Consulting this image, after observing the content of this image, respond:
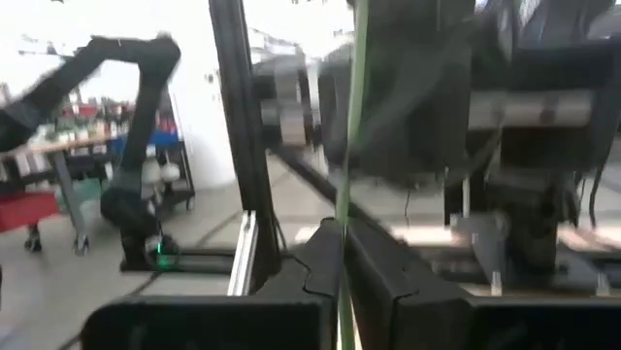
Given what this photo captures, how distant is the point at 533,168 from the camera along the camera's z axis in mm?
163

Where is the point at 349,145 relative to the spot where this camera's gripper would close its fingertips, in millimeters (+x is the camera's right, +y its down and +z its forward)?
(3, -29, 0)

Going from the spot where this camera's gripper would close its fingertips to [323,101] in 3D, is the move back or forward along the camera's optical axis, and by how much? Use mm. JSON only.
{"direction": "forward", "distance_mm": 64}

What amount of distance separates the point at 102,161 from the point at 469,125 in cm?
368.4

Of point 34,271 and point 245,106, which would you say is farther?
point 34,271

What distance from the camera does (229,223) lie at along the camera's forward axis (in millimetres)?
3067

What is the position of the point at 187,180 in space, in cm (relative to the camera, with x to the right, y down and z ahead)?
(-144.0, 4.9, 366.8)

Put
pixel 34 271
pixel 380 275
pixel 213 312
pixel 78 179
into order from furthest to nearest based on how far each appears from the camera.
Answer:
pixel 78 179
pixel 34 271
pixel 380 275
pixel 213 312

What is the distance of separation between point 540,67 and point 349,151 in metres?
0.113

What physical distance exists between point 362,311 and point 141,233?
1.769ft

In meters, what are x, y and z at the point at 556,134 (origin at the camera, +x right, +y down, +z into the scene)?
(0.123, -0.021, 0.156)

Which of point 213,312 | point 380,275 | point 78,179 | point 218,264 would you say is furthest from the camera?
point 78,179

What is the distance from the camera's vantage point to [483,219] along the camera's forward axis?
20.80 inches

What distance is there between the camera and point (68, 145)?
2.766 m

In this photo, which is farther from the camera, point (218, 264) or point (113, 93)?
point (113, 93)

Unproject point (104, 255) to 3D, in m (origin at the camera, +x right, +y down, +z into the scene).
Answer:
(-1.753, 0.669, 2.644)

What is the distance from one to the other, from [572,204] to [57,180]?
351.0cm

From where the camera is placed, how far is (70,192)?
2.779 m

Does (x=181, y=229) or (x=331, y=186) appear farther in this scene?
(x=181, y=229)

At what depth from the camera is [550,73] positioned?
148 millimetres

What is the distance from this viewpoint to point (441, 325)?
0.043 meters

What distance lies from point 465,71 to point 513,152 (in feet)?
0.189

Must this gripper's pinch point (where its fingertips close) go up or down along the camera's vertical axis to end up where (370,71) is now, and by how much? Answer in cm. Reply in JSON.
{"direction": "up", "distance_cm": 7.4}

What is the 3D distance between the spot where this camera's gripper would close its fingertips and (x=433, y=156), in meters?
0.071

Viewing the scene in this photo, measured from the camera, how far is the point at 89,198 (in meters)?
3.226

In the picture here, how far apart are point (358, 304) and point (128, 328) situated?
0.204 feet

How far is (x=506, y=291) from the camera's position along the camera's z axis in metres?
0.375
